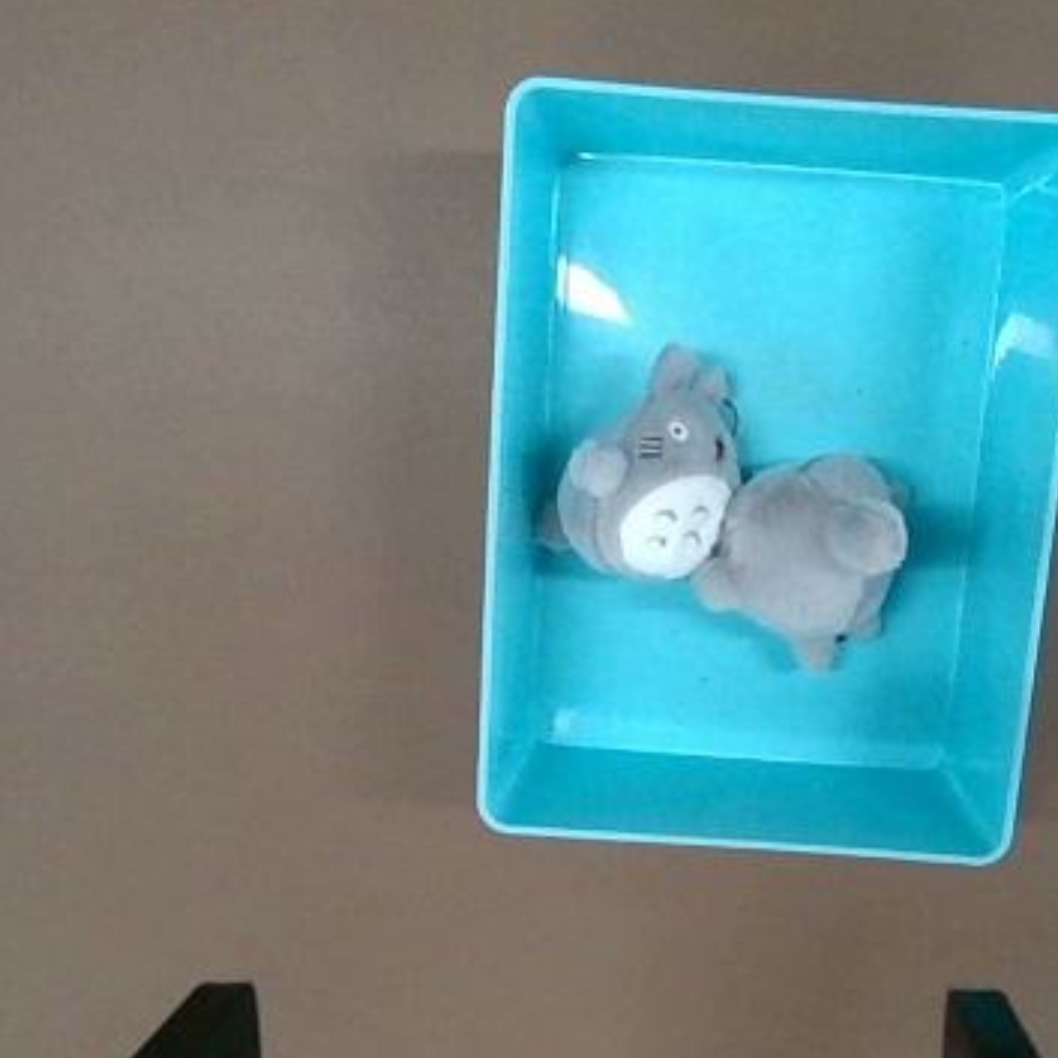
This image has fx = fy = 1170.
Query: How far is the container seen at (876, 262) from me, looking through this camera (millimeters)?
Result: 571 mm
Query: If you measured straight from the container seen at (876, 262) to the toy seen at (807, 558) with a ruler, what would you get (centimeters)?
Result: 16.2 cm
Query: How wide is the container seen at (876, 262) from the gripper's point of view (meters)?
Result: 0.245 m
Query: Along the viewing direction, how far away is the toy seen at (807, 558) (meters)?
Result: 0.520 m
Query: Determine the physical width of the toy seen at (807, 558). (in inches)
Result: 3.3 in
